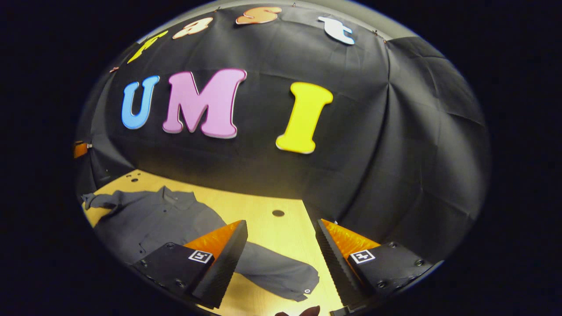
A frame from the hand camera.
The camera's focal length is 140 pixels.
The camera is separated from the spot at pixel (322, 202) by 73.7 centimeters.
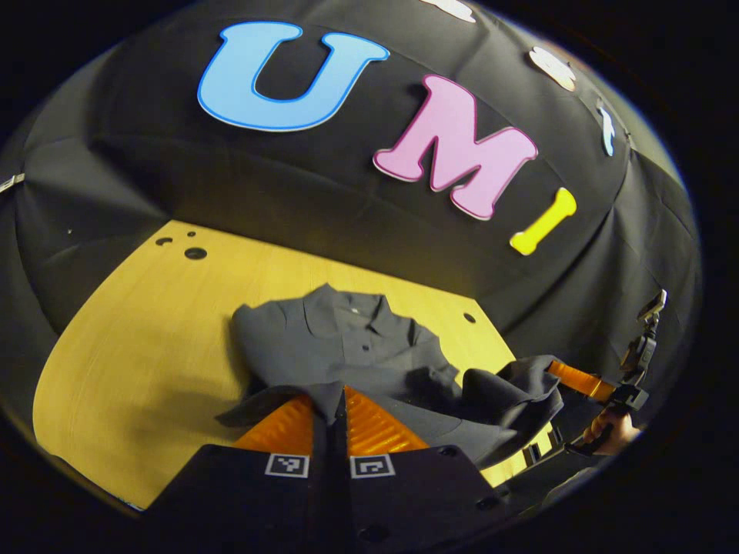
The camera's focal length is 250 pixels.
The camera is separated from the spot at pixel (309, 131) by 35.8 centimeters.
